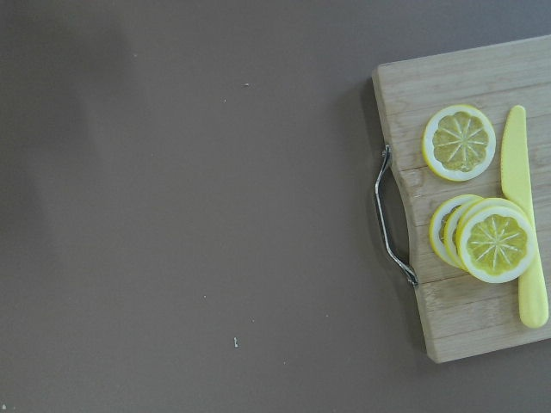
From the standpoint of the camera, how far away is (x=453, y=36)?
32.4 cm

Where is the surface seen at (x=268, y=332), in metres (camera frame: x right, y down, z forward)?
(-0.006, 0.097, 0.315)

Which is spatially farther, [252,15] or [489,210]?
[252,15]

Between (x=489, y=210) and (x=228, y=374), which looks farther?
(x=228, y=374)

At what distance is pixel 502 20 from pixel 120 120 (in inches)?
12.53

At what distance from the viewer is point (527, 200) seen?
30.2 cm

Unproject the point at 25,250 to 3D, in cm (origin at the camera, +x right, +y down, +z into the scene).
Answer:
(-19.3, 3.2, 30.8)

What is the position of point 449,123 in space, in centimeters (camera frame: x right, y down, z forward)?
(13.2, -6.5, 30.3)

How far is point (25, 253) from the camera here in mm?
308

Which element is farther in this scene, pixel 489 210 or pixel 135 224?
pixel 135 224

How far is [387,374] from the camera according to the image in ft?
1.045

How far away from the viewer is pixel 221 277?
314 mm

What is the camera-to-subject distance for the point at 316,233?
0.318 metres

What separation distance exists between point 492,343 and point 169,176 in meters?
0.281

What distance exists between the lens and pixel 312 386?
1.037ft

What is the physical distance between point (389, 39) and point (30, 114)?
28.9 cm

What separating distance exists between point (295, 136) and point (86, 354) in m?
0.235

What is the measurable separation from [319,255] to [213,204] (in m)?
0.093

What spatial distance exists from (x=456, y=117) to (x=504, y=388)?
0.723ft

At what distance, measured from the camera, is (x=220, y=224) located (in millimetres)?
315

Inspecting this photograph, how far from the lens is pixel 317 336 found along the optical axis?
31.7cm
